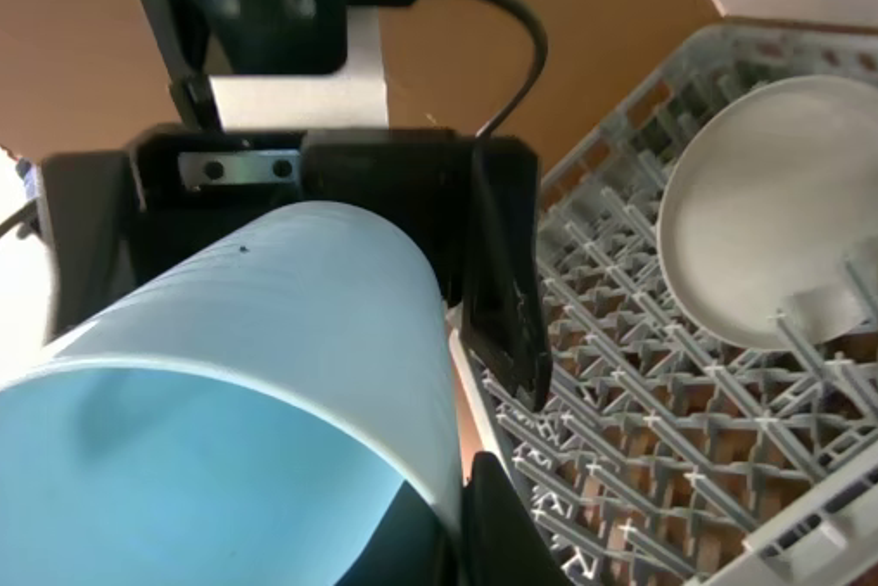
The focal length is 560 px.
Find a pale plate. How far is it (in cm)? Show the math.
Location: (804, 168)
Endpoints: (753, 348), (836, 78)
Size in pixels = √((836 − 753)² + (348 − 78)²) = 282 px
Real size ≈ 18.7 cm
Distance = focal length × real size ÷ size in pixels = 560 × 18.7 ÷ 282 = 37.1 cm
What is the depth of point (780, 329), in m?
0.381
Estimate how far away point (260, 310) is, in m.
0.079
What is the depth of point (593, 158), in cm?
69.3
